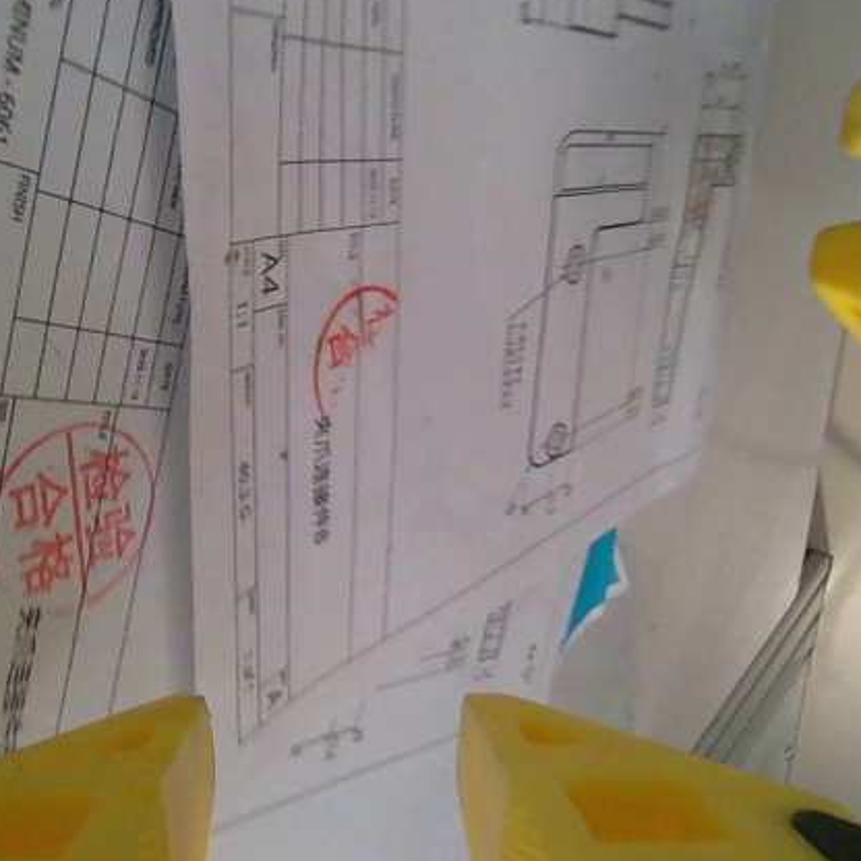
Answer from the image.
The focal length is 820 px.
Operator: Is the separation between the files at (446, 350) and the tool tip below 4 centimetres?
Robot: Nope.
